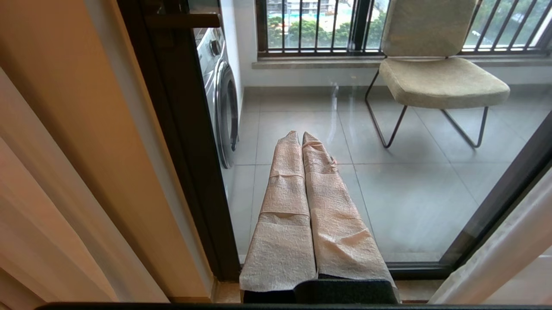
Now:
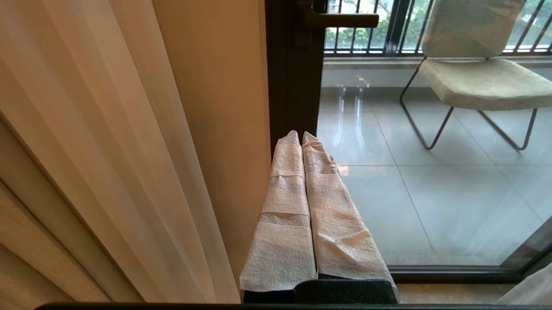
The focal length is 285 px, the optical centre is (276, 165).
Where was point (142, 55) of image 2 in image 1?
out of view
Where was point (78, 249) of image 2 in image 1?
out of view
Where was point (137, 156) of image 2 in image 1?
out of view
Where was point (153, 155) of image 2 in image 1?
out of view
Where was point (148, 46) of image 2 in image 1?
out of view
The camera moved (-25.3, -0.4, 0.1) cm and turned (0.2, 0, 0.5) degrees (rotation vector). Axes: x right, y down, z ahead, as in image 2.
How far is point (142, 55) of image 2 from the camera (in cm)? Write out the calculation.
Match in image 1: out of view, so can't triangulate
Depth by eye ~ 36.4 cm
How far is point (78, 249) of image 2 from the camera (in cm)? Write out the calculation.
Match in image 1: out of view, so can't triangulate
Depth by eye ~ 52.5 cm
